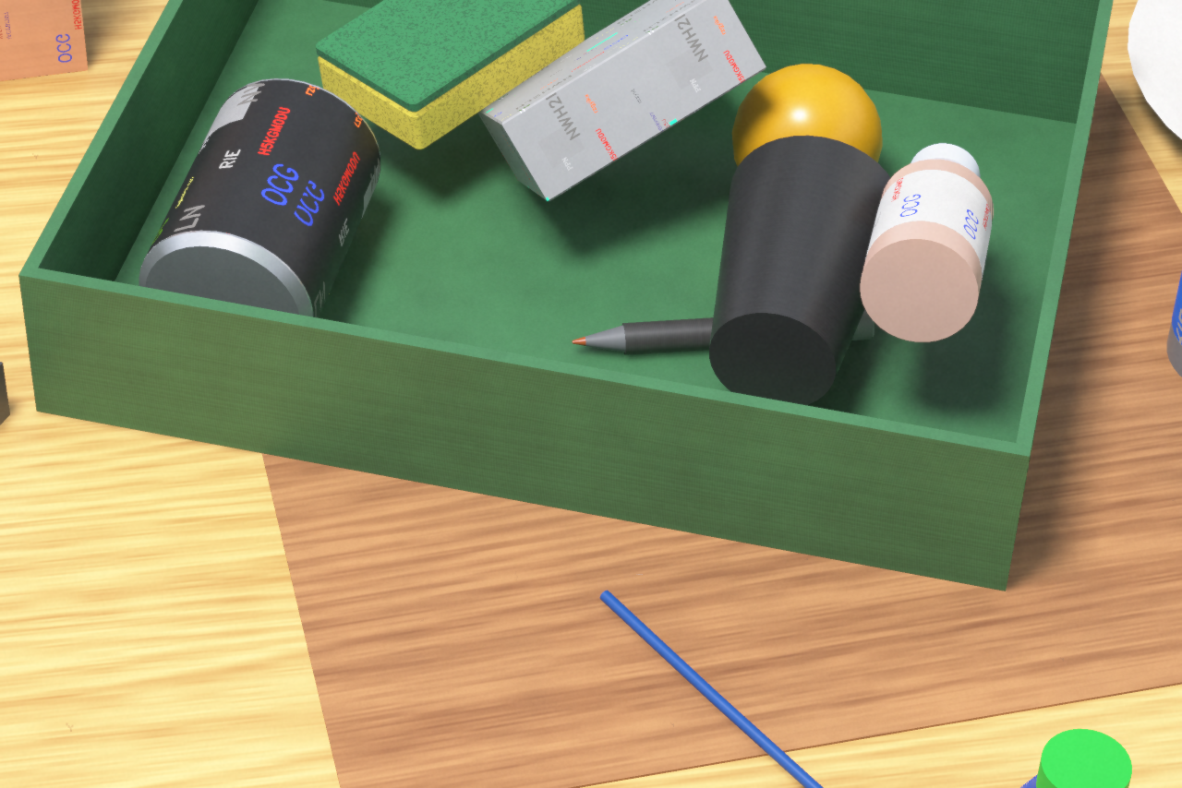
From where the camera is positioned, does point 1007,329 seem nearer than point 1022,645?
No

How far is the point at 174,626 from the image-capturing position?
3.961 ft

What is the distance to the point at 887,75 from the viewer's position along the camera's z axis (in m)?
1.443

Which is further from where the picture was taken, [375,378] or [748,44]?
[748,44]

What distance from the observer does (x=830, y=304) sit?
1.255 metres

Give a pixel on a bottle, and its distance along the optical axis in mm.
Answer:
(928, 246), 1223 mm

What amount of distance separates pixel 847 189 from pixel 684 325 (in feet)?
0.292

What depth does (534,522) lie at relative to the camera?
49.23 inches

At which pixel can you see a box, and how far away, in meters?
(620, 90), 1.311 meters

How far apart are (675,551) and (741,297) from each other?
0.344 ft

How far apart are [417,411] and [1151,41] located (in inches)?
16.94

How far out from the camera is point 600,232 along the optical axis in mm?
1373

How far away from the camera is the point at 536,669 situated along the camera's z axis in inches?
47.05

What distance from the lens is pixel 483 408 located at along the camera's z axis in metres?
1.227

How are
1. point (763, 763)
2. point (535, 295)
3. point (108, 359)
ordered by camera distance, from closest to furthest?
point (763, 763)
point (108, 359)
point (535, 295)

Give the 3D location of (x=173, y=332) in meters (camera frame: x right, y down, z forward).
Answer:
(-0.165, -0.024, 1.238)

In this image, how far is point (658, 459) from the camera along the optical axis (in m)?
1.225

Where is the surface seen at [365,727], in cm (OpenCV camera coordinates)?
(-8.4, 12.4, 117.2)

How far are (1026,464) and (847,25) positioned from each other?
1.042 ft
